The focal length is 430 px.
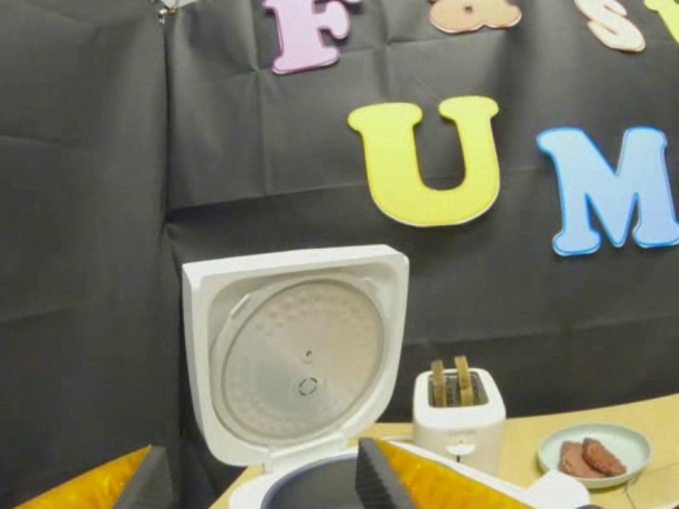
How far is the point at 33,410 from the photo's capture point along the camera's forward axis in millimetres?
600

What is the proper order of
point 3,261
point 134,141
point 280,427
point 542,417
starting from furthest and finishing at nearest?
point 134,141
point 542,417
point 3,261
point 280,427

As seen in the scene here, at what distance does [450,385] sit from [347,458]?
264 mm

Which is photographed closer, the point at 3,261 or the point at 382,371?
the point at 382,371

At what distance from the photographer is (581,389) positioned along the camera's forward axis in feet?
2.683

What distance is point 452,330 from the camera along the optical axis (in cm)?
90.7

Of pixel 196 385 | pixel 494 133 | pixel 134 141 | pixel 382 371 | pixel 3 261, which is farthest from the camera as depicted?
pixel 134 141

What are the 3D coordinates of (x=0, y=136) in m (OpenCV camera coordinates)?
(-0.650, -0.284, 0.589)

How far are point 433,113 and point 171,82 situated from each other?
80.8cm

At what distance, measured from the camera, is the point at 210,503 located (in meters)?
1.051

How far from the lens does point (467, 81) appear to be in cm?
91.0

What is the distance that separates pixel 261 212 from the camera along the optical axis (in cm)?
101.2

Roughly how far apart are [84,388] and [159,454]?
2.706 ft

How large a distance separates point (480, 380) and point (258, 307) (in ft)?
1.512

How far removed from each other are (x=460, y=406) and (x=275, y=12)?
1246 millimetres

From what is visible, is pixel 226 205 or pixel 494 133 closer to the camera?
pixel 494 133

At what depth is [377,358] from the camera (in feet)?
1.637

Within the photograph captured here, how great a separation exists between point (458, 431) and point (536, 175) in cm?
65.5

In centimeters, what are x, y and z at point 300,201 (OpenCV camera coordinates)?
(-9.2, -14.6, 99.2)

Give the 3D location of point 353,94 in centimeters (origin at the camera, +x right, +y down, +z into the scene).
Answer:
(5.3, -45.7, 98.4)

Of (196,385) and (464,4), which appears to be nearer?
(196,385)

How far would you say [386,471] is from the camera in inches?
4.63

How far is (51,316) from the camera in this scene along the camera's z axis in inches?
27.21
